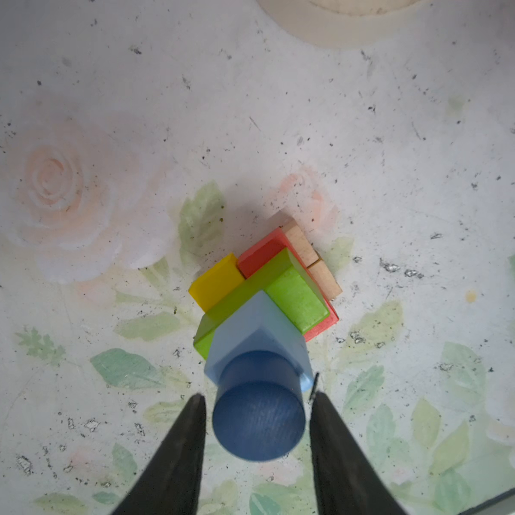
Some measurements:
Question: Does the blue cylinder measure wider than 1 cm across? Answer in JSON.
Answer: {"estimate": true}

